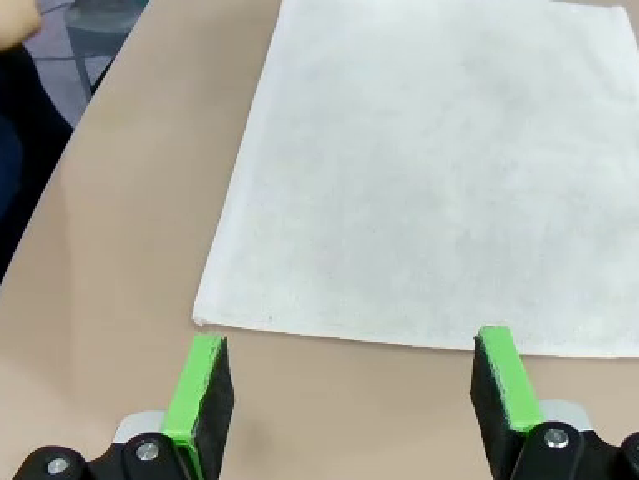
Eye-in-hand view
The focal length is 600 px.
- white towel position in the image: [462, 161]
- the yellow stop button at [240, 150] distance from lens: yellow stop button not found
